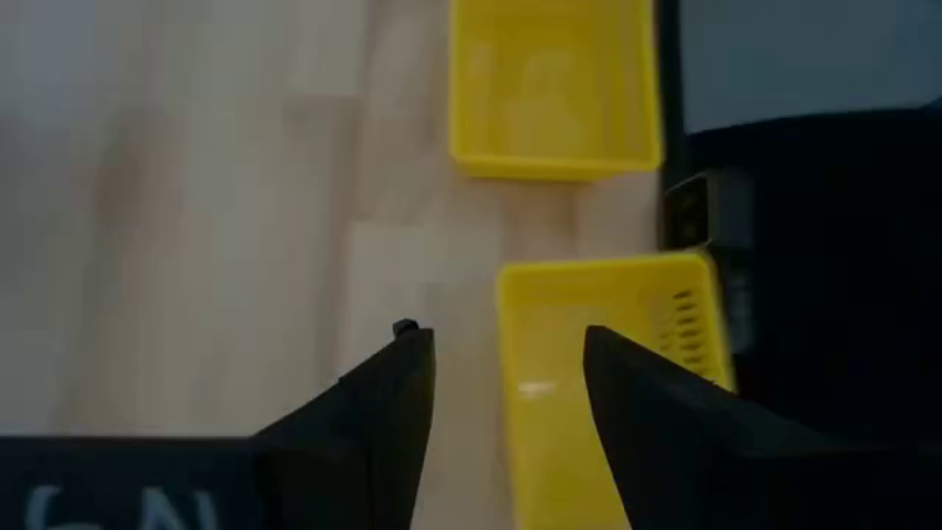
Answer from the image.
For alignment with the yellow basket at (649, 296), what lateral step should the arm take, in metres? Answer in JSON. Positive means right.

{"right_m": 0.101}

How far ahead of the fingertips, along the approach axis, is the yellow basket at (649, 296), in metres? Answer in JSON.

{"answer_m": 0.183}

